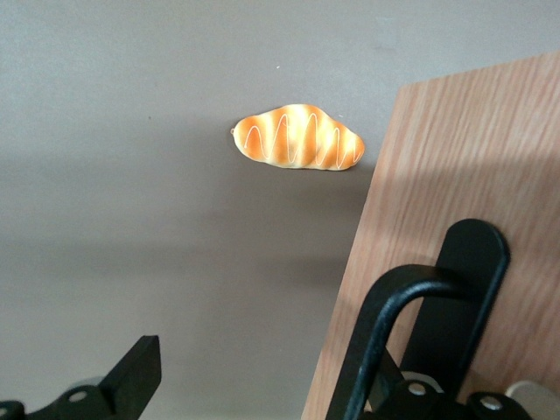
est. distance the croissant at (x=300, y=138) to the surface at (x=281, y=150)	21 millimeters
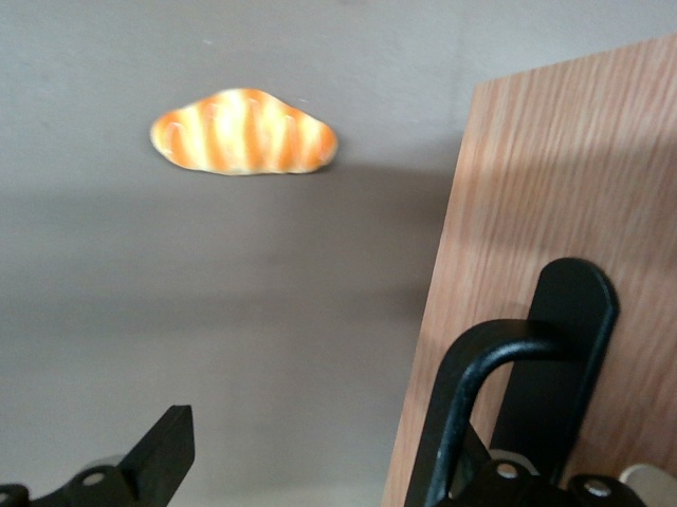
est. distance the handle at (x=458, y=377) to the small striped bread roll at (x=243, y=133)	239 millimeters
